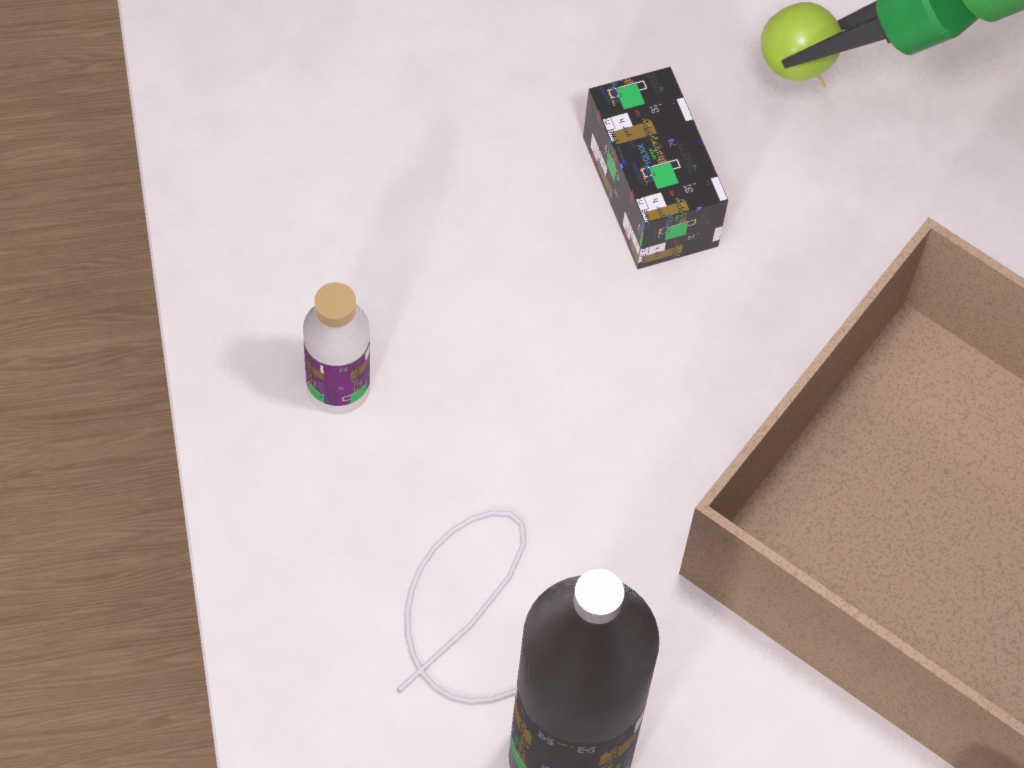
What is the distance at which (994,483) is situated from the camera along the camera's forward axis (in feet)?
6.849

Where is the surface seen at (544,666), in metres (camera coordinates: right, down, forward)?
(0.021, 0.179, 1.752)

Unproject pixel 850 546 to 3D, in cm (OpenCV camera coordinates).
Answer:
(25.2, 12.1, 206.0)

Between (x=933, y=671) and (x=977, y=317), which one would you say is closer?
(x=933, y=671)

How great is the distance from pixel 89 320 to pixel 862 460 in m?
1.205

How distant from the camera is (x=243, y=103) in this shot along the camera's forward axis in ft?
7.266

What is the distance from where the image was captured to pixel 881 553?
2058 mm

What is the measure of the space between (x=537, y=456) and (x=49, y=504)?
100.0 centimetres

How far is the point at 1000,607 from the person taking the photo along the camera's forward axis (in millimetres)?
2042

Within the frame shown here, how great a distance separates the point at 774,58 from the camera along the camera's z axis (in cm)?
207.9

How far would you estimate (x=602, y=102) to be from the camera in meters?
2.142

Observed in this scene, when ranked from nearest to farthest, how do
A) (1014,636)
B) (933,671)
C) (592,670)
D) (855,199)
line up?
(592,670), (933,671), (1014,636), (855,199)

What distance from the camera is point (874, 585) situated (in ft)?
6.714

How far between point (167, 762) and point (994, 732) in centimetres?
115.5

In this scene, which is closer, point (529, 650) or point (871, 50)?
point (529, 650)

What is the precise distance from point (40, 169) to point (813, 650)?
142.5 cm

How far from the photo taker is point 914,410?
2.112 meters
